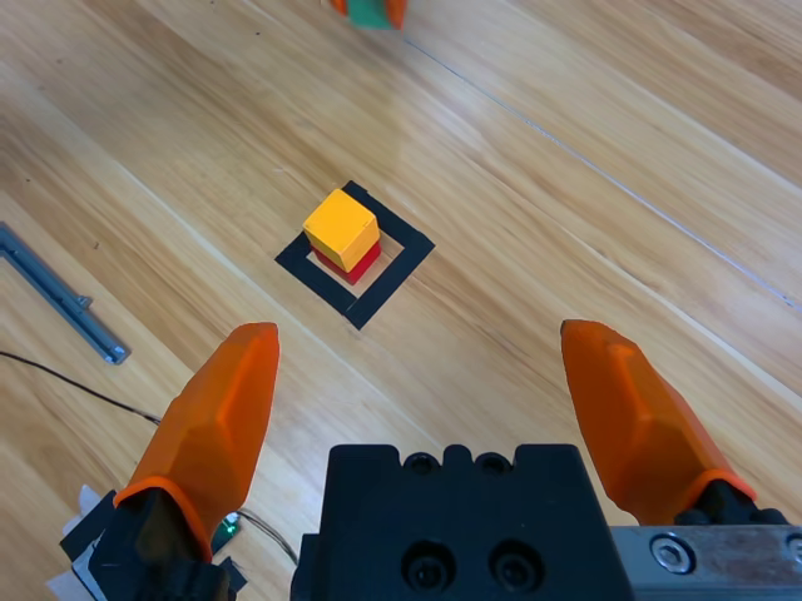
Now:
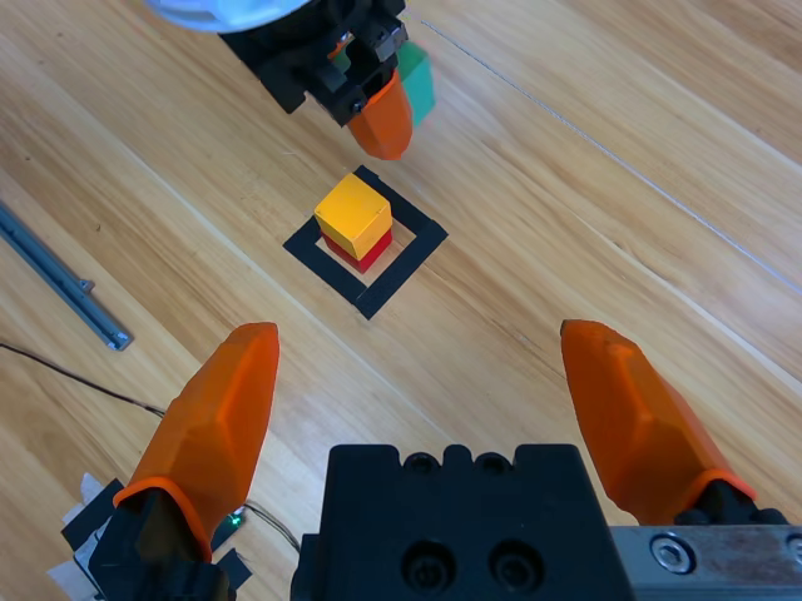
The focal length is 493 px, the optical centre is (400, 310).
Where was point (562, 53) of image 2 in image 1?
[542, 69]
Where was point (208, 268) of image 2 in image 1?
[203, 283]
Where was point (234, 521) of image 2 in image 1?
[229, 529]
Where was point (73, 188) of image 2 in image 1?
[72, 208]
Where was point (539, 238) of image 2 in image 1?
[524, 248]
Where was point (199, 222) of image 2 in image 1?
[194, 238]
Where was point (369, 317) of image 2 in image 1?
[359, 327]
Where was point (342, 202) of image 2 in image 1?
[330, 216]
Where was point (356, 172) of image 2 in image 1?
[344, 187]
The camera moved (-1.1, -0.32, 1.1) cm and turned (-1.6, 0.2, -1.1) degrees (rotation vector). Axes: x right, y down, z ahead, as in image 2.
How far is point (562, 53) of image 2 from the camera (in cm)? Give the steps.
Same point in image 1: (542, 69)
Lens distortion: small
Corrected for the turn = (542, 69) rotated by (1.6, -0.2, 1.1) degrees = (547, 55)
Parallax in x = 547 − 562 = -15 px
Pixels from centre = 547 − 400 = 147 px
Depth = (focal length × move right − pixels from centre × move ahead) / parallax = (493 × (-1.1) − 147 × 1.1) / (-15) = (-542.3 − 161.7) / (-15) = -704 / (-15) = 46.9 cm
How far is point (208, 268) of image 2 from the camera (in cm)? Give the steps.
Same point in image 1: (203, 283)
Lens distortion: small
Corrected for the turn = (203, 283) rotated by (1.6, -0.2, 1.1) degrees = (201, 265)
Parallax in x = 201 − 208 = -7 px, too small to triangulate
Depth ≈ 42.4 cm
